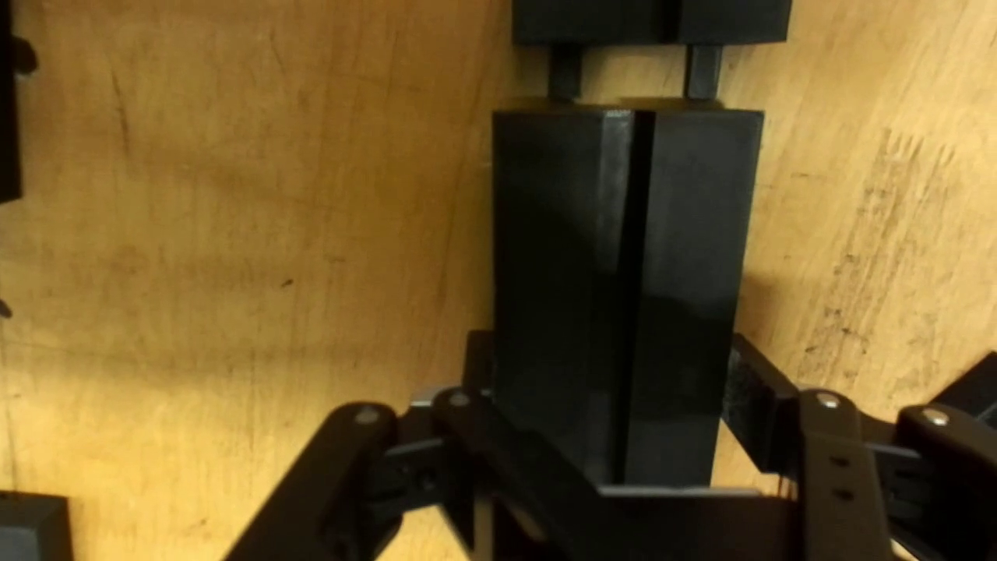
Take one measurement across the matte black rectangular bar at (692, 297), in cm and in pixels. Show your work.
True size: about 2.4 cm
Endpoints: (641, 291), (736, 303)
Apparent size = sqrt((736 - 641)^2 + (303 - 291)^2) = 96 px
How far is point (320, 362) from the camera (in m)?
0.172
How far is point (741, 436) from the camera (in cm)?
14.4
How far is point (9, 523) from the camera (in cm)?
17.2
